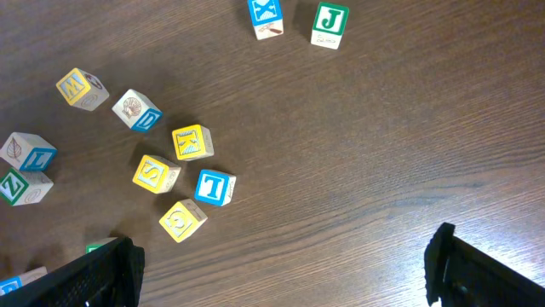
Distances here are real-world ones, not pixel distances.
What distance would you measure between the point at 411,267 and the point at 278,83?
23.6cm

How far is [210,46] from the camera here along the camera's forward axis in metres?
0.315

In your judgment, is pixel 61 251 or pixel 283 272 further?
pixel 61 251

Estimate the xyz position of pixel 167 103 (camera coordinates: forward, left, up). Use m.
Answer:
(0.315, 0.117, 0.056)

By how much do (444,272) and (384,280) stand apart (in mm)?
227

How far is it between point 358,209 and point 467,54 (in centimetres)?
19.9

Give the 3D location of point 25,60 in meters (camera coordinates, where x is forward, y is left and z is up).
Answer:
(0.335, 0.299, 0.114)

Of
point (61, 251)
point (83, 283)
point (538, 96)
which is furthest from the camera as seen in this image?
point (61, 251)

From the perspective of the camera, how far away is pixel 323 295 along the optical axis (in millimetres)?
285

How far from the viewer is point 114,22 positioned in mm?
328

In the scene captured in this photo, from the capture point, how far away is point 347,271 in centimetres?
28.4

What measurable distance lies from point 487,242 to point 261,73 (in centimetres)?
29.0

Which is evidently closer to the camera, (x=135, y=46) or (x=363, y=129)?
(x=363, y=129)

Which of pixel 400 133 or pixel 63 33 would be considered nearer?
pixel 400 133

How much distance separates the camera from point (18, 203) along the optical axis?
29.5 cm

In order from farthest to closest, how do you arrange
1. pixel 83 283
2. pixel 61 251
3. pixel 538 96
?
pixel 61 251, pixel 538 96, pixel 83 283

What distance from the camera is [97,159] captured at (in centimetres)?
31.8

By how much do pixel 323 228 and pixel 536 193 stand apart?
0.701ft

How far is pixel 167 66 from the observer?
1.043 feet

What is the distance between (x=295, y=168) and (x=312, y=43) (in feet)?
0.451

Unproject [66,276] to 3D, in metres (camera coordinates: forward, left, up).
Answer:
(0.064, 0.047, -0.029)

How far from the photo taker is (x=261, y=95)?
305 millimetres

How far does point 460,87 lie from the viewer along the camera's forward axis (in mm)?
286
